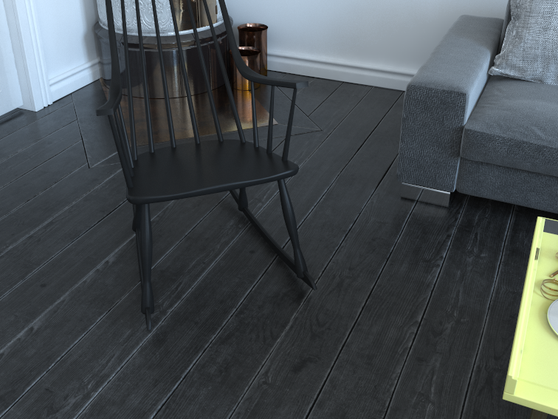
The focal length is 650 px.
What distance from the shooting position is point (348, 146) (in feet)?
9.68

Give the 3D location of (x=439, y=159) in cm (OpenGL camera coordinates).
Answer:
(59, 18, -239)

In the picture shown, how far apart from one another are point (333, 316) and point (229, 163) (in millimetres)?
561

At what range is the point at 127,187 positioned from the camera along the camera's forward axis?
187cm

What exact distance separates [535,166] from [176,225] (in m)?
1.28

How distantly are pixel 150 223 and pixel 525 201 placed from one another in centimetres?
134

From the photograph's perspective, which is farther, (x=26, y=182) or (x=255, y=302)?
(x=26, y=182)

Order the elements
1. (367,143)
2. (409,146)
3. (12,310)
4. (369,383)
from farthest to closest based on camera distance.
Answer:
(367,143) > (409,146) > (12,310) > (369,383)

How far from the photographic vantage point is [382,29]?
3.42m

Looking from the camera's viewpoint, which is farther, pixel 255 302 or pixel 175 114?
pixel 175 114

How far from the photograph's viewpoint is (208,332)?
192 cm

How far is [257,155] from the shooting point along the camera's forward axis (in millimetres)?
2078

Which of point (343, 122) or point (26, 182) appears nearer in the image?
point (26, 182)

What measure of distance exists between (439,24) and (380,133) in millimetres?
718

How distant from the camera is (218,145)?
7.24ft

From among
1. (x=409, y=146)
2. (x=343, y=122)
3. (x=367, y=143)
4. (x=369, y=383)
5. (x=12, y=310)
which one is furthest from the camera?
(x=343, y=122)

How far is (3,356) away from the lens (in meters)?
1.83

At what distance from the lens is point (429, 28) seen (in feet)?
10.9

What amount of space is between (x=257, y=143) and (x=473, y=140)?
76cm

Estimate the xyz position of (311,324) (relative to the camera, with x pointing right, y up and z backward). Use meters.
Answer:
(0.09, -0.34, -1.95)

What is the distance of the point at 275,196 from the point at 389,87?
1.31 m

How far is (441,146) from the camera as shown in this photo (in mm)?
2363

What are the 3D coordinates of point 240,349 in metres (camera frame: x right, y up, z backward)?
(-0.11, -0.39, -1.86)
